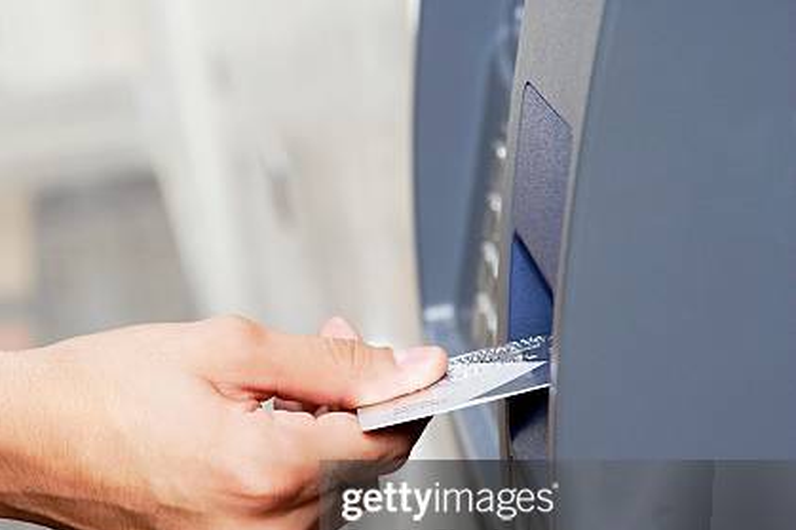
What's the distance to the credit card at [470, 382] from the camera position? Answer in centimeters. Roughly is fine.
Estimated at 80 centimeters.
